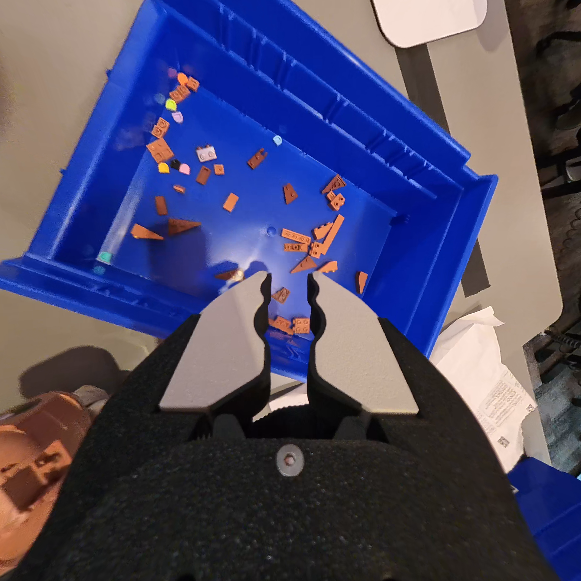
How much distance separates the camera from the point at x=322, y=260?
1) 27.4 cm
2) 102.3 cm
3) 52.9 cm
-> 1)
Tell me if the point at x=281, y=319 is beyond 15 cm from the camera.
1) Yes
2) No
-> 1)
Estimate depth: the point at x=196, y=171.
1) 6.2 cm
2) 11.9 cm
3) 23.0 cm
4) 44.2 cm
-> 3)
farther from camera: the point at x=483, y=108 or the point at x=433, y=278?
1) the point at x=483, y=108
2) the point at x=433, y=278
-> 1)
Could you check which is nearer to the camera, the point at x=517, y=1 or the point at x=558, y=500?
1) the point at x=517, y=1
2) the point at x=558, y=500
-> 2)
